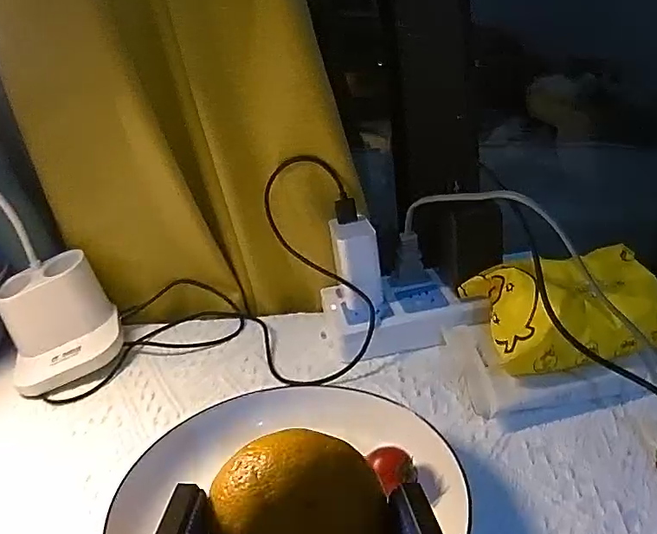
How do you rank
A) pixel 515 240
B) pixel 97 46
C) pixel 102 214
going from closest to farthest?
pixel 97 46 < pixel 515 240 < pixel 102 214

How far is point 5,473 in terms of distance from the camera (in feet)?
0.97

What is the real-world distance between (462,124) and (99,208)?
30.2 cm

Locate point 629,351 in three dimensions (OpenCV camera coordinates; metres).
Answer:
(0.188, 0.045, 0.291)

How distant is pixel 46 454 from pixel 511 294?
325 mm

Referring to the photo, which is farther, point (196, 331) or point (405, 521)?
point (196, 331)

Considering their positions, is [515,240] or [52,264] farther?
[52,264]

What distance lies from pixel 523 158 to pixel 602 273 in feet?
0.58

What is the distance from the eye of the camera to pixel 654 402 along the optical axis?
0.950 ft

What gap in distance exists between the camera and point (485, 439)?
287 millimetres

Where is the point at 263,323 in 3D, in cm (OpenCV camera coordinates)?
(-5.2, 4.5, 42.3)

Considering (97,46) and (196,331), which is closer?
(97,46)

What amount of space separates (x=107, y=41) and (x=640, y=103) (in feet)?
1.51

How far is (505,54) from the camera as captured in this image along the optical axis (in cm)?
42.9

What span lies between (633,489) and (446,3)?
355 millimetres

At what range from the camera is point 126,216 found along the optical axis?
41.1cm

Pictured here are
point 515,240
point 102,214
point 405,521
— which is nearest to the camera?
point 405,521

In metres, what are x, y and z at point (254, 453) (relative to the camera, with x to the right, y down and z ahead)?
(-0.016, 0.041, 0.112)

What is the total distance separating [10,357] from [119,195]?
19.2 cm

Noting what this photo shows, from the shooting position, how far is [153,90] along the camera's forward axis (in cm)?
34.9

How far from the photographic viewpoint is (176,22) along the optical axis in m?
0.33

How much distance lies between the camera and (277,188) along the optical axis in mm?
390

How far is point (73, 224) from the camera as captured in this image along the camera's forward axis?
1.383 ft
